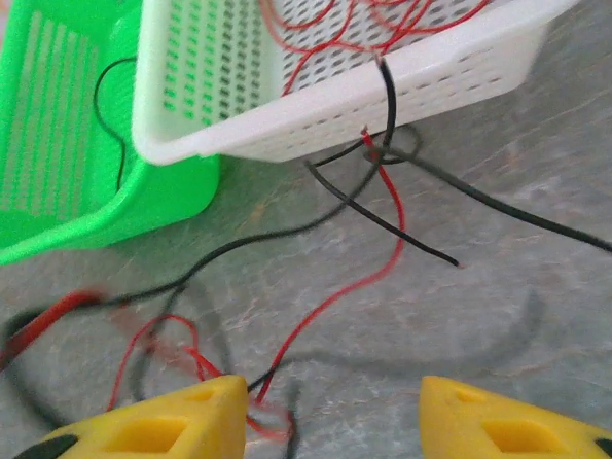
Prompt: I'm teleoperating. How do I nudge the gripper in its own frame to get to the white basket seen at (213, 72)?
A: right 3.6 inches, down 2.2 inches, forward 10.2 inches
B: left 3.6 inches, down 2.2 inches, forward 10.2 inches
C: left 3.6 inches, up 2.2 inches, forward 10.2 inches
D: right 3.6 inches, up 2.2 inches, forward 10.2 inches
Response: C

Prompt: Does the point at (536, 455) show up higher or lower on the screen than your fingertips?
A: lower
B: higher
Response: A

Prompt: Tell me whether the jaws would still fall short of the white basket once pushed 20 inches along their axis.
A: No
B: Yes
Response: A

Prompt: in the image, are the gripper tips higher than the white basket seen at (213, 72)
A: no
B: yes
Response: A

